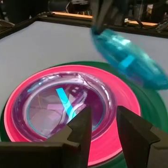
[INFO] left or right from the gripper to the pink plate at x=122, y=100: right
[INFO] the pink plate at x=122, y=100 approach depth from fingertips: 12 cm
